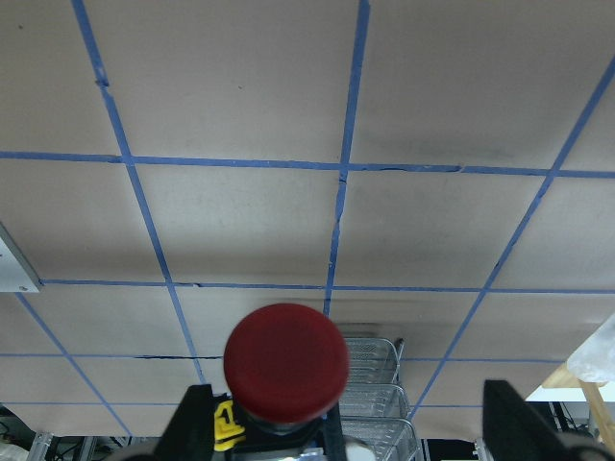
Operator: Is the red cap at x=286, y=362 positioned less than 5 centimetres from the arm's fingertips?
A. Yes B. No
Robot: A
